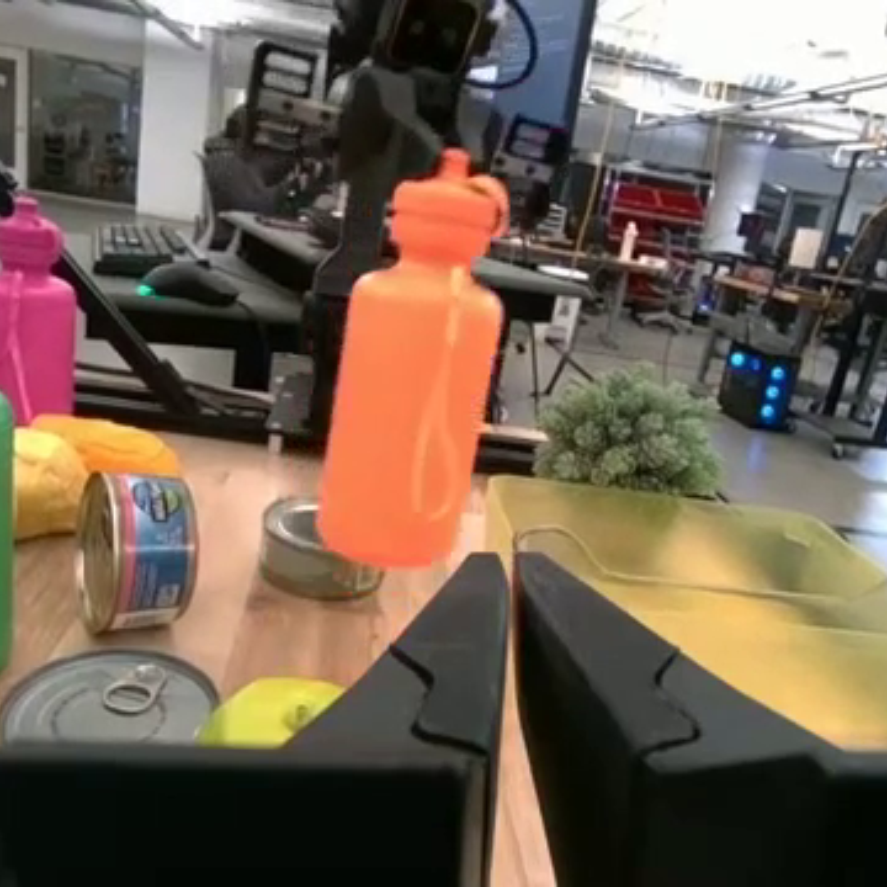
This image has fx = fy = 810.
What horizontal direction, left or right, takes the yellow bin at pixel (752, 612) to the matte orange bottle in this picture? Return JSON. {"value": "left"}
To reach the matte orange bottle in this image, which way should the yellow bin at pixel (752, 612) go vertically? Return JSON. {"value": "up"}
Quick check: is the matte orange bottle narrow enough for fingers that open to 4cm? Return JSON. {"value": false}
